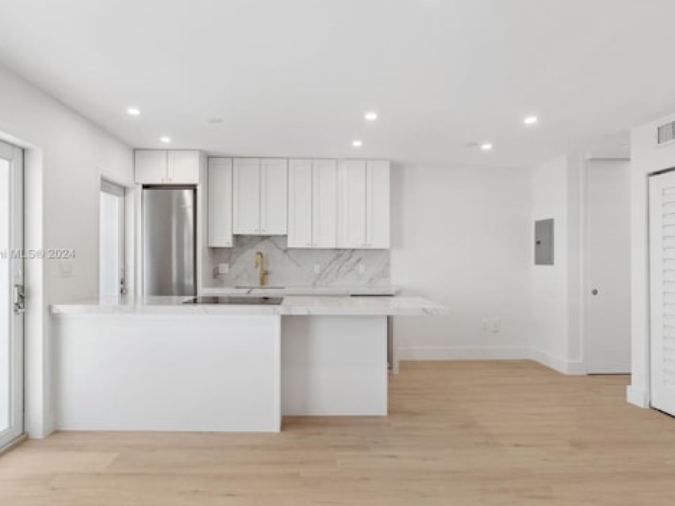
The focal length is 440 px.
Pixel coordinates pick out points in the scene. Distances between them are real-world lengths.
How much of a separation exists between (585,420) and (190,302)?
3.20m

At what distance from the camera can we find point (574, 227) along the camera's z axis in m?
4.71

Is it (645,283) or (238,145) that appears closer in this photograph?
(645,283)

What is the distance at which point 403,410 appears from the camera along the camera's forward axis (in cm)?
359

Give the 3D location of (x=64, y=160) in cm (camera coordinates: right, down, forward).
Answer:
(-201, -68, 330)

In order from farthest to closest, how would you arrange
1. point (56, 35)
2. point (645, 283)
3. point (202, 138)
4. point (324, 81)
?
point (202, 138) → point (645, 283) → point (324, 81) → point (56, 35)

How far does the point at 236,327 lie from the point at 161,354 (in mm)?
570

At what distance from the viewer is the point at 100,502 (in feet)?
7.44

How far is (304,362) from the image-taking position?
3.45m

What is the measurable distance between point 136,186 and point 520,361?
192 inches

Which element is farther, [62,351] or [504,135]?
[504,135]

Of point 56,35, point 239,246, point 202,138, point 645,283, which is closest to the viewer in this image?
point 56,35

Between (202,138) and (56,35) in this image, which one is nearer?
(56,35)

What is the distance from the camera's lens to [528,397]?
3930mm

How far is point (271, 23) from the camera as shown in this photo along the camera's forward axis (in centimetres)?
211

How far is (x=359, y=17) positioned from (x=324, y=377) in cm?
251

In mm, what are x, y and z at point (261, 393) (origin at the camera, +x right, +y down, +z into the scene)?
(-546, 1011, 3178)

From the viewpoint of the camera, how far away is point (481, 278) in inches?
216

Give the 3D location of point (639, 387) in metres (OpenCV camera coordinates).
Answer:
(2.60, 1.15, 3.68)

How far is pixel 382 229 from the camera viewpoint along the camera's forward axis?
5116 mm

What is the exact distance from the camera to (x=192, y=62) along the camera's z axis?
8.40 ft

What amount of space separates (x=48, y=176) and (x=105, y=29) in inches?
53.5

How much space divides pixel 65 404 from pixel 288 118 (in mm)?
2703
